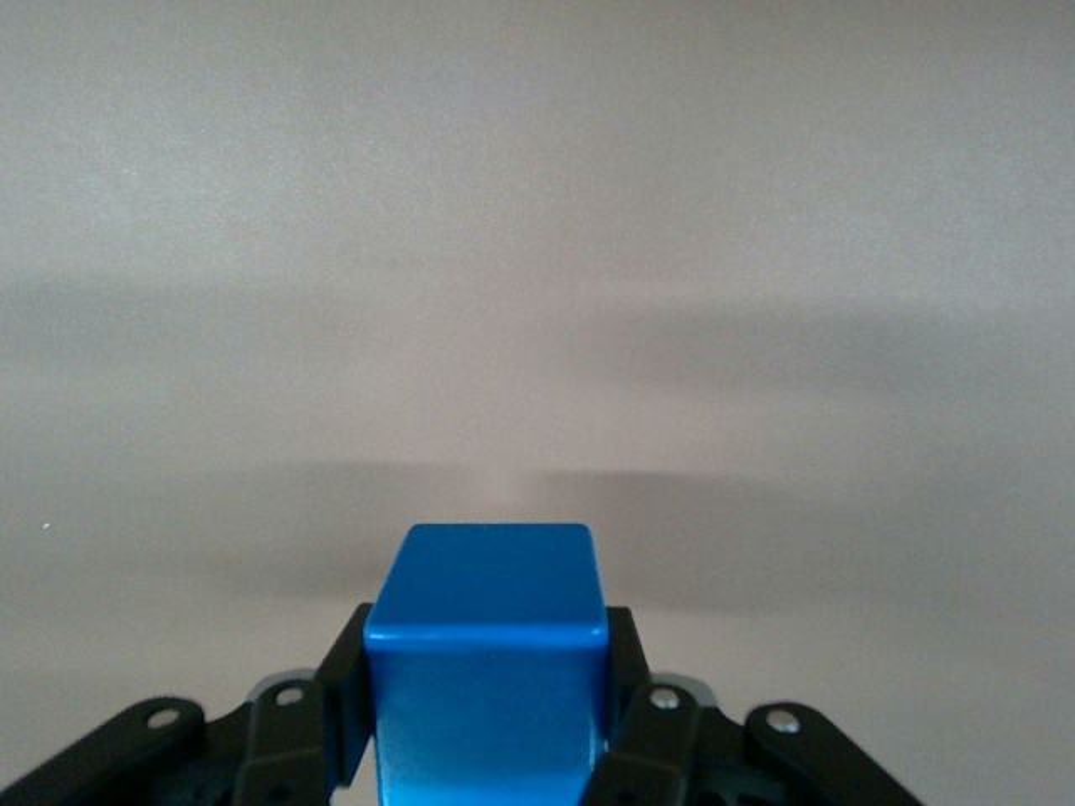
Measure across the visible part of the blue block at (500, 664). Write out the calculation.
Real span ~ 4.8 cm
Edge pixels: (370, 664), (605, 664)
Span in pixels = 605 - 370 = 235 px
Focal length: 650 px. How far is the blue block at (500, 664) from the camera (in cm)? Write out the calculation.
Depth = focal length * real span / span in pixels = 650 * 4.8 / 235 = 13.3 cm
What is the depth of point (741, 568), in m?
0.272
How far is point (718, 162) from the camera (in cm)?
23.5
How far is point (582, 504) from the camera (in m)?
0.266
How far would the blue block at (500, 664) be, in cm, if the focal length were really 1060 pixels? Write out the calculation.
Depth = focal length * real span / span in pixels = 1060 * 4.8 / 235 = 21.7 cm
